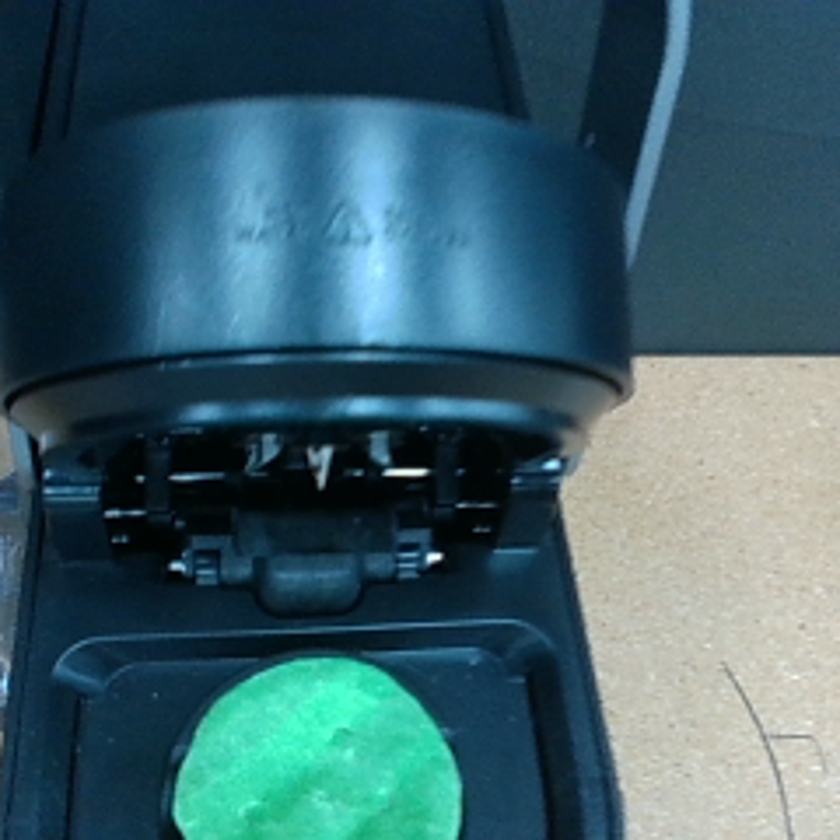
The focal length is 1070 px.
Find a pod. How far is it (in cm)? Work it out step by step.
Position in the image: (316, 754)
Edges: (187, 749), (449, 749)
Span in pixels = 449 − 187 = 262 px
Physical span ≈ 5.1 cm
Distance from the camera = focal length × physical span / span in pixels = 1070 × 5.1 / 262 = 20.8 cm
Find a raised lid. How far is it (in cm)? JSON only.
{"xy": [306, 264], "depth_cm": 13.5}
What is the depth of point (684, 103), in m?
0.464
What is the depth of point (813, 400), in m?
0.629
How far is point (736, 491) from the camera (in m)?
0.586
